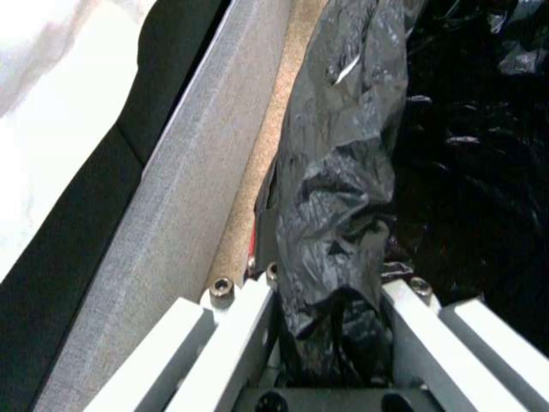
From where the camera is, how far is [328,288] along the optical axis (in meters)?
0.071

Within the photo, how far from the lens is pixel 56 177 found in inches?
6.53

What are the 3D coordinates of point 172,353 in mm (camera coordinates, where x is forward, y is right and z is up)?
(71, -26, -28)

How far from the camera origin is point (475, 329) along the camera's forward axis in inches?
2.85

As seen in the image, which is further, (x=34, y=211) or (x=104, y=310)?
(x=104, y=310)

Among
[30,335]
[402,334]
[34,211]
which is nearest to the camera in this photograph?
[402,334]

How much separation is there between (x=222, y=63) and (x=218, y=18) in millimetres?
79

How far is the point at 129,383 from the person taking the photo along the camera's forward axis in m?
0.064

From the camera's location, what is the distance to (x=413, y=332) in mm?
71

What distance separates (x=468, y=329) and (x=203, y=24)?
450 mm

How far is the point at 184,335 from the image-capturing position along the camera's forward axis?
0.248ft

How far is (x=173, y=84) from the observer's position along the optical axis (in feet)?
1.233

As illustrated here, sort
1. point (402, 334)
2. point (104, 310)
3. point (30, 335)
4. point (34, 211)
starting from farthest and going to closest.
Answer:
point (104, 310)
point (30, 335)
point (34, 211)
point (402, 334)

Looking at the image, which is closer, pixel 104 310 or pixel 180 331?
pixel 180 331

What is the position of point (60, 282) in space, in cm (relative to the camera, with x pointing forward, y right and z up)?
(25.0, -19.1, -5.2)

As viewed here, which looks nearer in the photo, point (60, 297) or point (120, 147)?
point (60, 297)

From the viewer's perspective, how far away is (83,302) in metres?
0.281

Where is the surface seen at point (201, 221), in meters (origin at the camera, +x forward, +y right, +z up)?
(0.416, -0.106, -0.018)

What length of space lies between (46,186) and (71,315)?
14.8 centimetres

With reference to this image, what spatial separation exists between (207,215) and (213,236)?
1.49 inches

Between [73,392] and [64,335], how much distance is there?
0.132ft

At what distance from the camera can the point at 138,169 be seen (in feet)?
1.089
